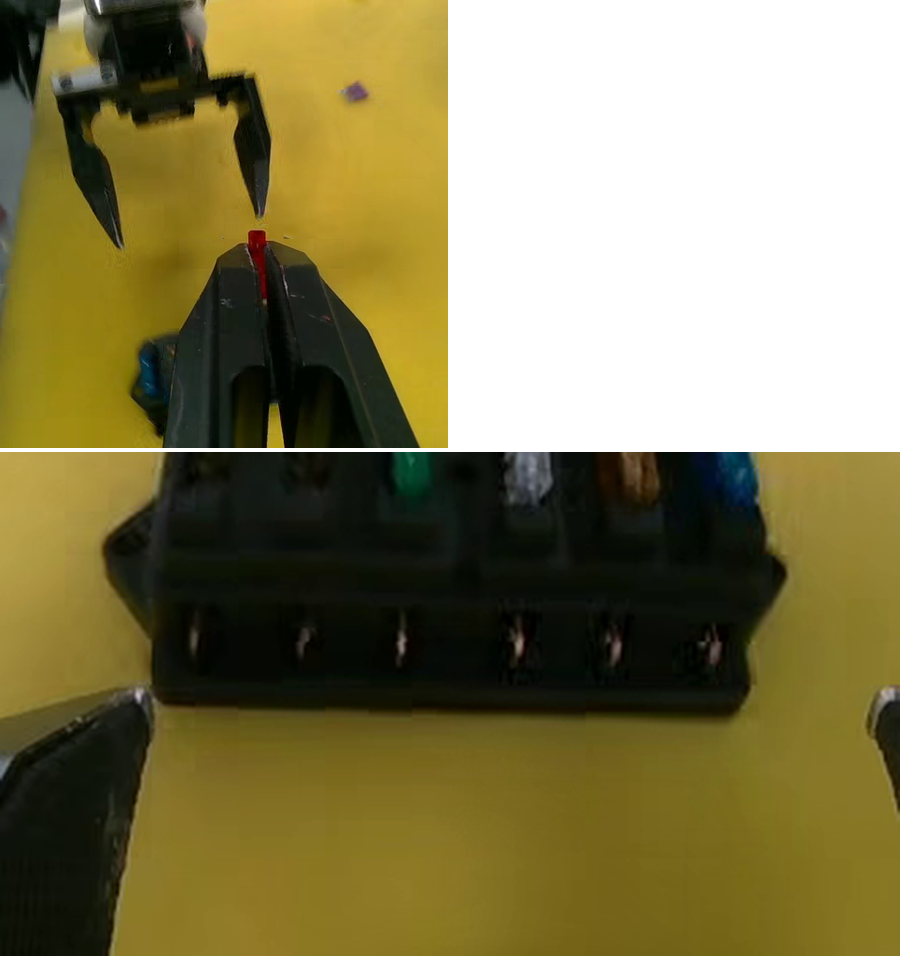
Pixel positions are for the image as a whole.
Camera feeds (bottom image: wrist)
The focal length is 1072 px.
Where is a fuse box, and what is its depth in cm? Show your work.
Pixel: (451, 545)
Opposite edges: (109, 538), (771, 549)
Apparent span = sqrt((771 - 109)^2 + (549 - 538)^2) = 662 px
Actual span ≈ 10.5 cm
Depth = focal length * actual span / apparent span = 1072 * 10.5 / 662 = 17.0 cm
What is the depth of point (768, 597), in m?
0.161
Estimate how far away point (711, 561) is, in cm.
15.8
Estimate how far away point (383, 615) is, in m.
0.163
